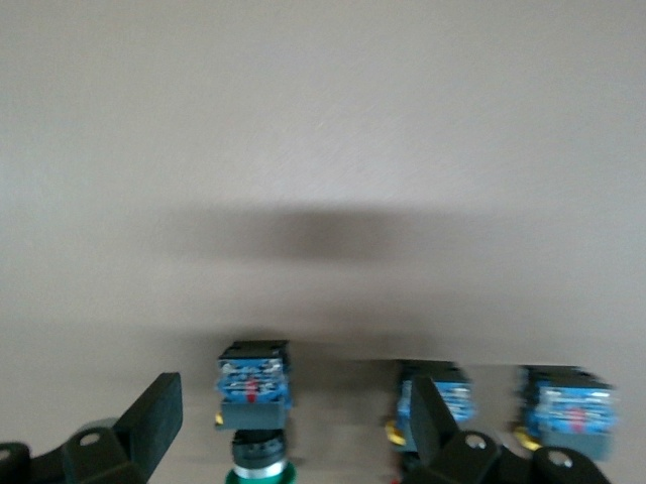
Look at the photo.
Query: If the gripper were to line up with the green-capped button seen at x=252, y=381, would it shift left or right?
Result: Left
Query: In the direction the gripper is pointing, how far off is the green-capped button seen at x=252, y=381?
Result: 3.6 cm
